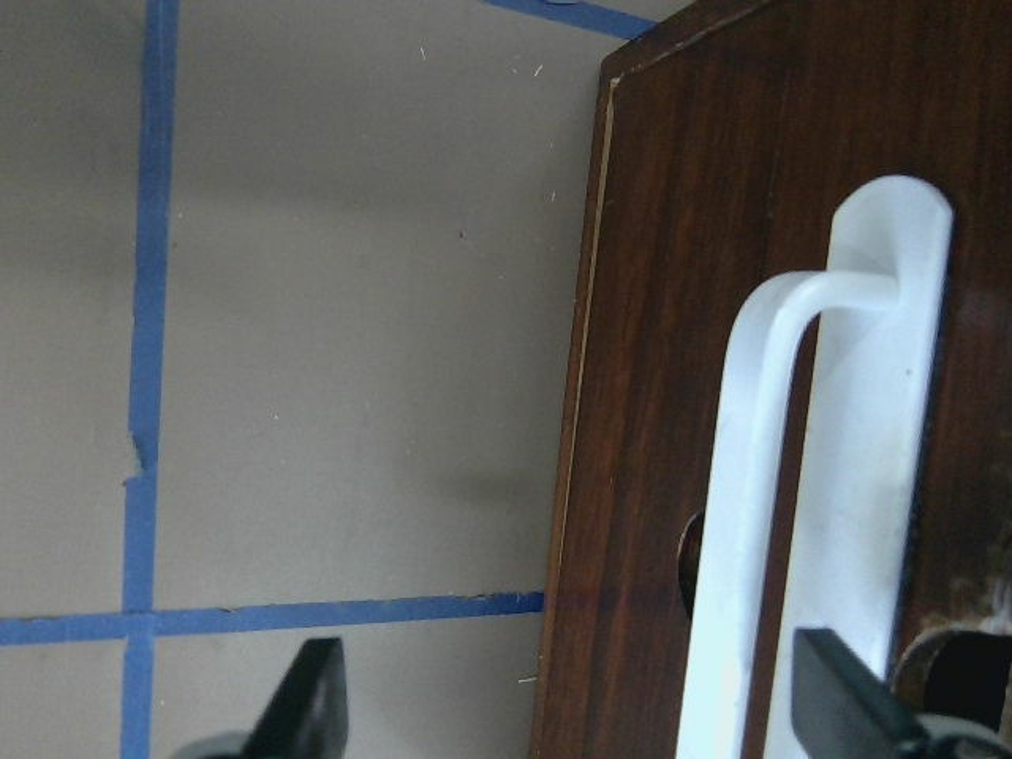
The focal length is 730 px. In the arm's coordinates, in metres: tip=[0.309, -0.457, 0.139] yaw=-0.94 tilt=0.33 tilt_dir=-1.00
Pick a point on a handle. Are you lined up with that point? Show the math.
Handle: at (876, 291)
Going straight down, the gripper lands at: (425, 488)
Error right in the image ≈ 0.058 m
Error up in the image ≈ 0.076 m
Image right, in the arm's axes = (cos(yaw), sin(yaw)) = (cos(-0.94), sin(-0.94)) = (0.590, -0.808)
Image up, in the arm's axes = (-sin(yaw), cos(yaw)) = (0.808, 0.590)
Move = error right · image right + error up · image up = 0.058 · (0.590, -0.808) + 0.076 · (0.808, 0.590) = (0.096, -0.002) m
New position = tip + move = (0.309, -0.457) + (0.096, -0.002) = (0.405, -0.459) m
Length of the move = √(0.096² + (-0.002)²) = 0.096 m
Lined up (within 0.02 m)? 0.096 ≥ 0.02, so no
